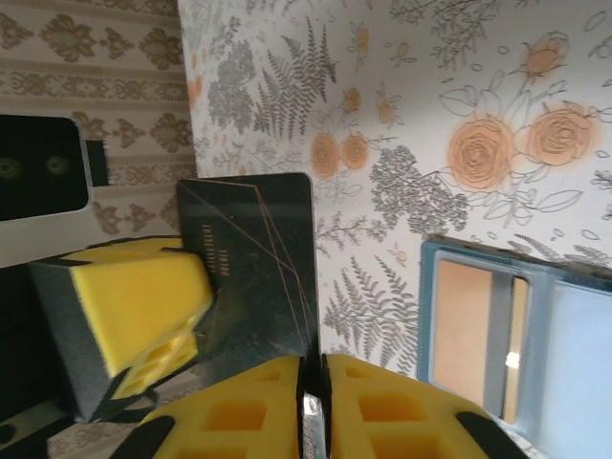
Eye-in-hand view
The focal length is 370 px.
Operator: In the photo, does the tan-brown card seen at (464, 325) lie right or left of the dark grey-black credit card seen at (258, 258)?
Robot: right
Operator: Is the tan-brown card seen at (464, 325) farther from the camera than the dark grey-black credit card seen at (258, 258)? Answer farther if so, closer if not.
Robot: farther
